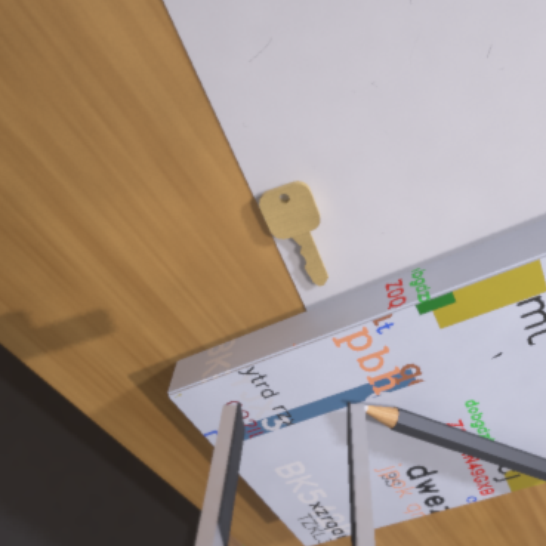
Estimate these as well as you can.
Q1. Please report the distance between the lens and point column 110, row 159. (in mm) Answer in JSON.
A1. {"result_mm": 198}

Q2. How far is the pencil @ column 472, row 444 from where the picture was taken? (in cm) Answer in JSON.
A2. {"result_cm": 22.5}

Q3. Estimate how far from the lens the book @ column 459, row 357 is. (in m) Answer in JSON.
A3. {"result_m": 0.209}

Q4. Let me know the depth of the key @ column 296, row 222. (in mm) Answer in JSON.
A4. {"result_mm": 202}

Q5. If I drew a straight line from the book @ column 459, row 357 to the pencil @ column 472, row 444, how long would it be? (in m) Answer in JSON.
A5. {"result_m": 0.046}

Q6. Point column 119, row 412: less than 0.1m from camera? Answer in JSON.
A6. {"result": false}

